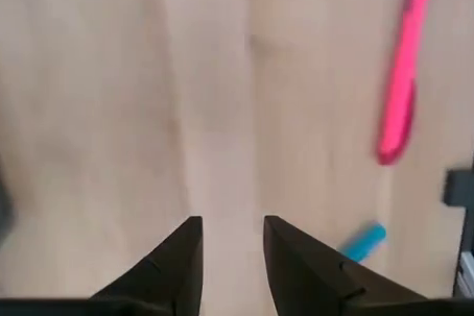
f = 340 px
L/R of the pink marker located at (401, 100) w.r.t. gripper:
right
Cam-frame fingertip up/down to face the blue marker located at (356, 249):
down
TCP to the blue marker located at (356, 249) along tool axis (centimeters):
11
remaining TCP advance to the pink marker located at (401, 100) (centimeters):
11
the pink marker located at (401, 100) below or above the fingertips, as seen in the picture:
above
